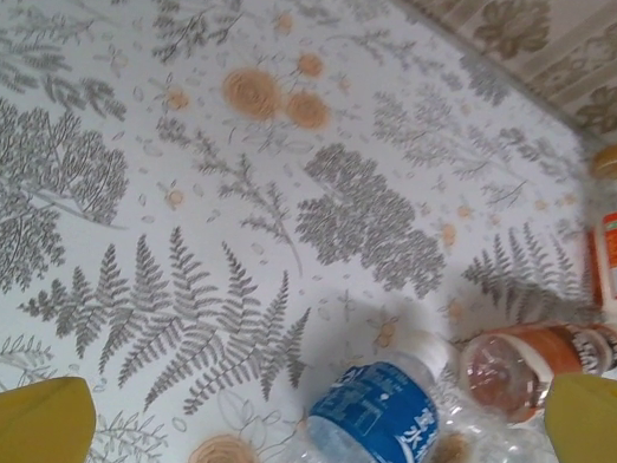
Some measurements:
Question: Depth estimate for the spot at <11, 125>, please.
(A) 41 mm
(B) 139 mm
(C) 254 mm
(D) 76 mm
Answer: C

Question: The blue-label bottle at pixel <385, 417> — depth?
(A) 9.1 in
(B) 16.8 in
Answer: A

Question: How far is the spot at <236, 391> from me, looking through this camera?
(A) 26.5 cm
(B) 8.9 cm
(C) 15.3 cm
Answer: A

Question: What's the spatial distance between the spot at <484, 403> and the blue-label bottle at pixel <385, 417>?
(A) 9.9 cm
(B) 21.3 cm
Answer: A

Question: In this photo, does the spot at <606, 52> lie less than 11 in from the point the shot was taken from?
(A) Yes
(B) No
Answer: B

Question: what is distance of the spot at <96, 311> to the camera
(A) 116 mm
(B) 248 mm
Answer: B

